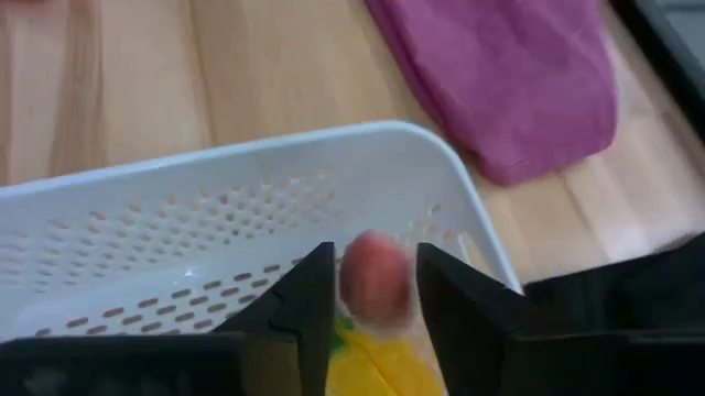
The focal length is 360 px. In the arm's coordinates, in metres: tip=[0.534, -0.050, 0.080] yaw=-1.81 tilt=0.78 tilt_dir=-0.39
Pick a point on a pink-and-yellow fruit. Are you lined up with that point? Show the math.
Pink-and-yellow fruit: at (373, 285)
Going straight down, the gripper lands at: (385, 258)
Error right in the picture ≈ -0.004 m
Error up in the picture ≈ -0.008 m
Picture right, in the arm's axes = (cos(yaw), sin(yaw)) = (cos(-1.81), sin(-1.81)) = (-0.237, -0.972)
Picture up, in the arm's axes = (-sin(yaw), cos(yaw)) = (0.972, -0.237)
Move = error right * picture right + error up * picture up = -0.004 * (-0.237, -0.972) + (-0.008) * (0.972, -0.237) = (-0.007, 0.006) m
Goal = tip + move = (0.534, -0.050) + (-0.007, 0.006) = (0.527, -0.044) m
Distance to move = sqrt((-0.007)^2 + 0.006^2) = 0.009 m
Lined up (within 0.02 m)? 0.009 < 0.02, so yes
